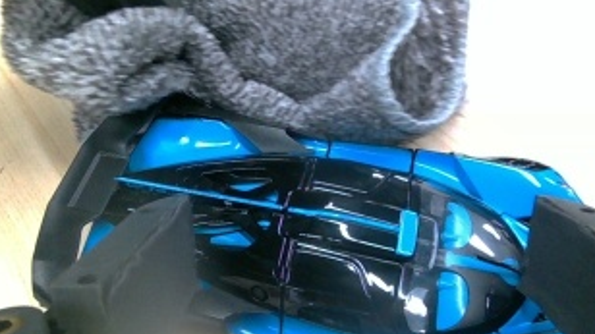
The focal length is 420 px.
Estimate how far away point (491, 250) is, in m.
0.102
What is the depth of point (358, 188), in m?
0.104
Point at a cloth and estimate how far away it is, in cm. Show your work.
Location: (300, 51)
Endpoints: (4, 53), (464, 53)
Apparent size = 464 - 4 = 460 px
True size: about 12.7 cm
Distance = focal length * true size / apparent size = 420 * 12.7 / 460 = 11.6 cm
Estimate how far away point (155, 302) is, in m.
0.070
